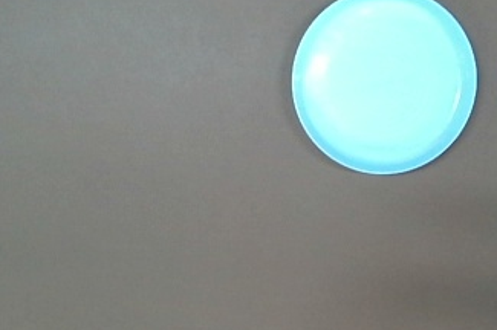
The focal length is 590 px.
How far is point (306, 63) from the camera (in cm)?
60.4
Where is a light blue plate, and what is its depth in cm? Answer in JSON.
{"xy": [383, 64], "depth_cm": 60.5}
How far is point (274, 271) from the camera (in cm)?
65.2
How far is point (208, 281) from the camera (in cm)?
65.7
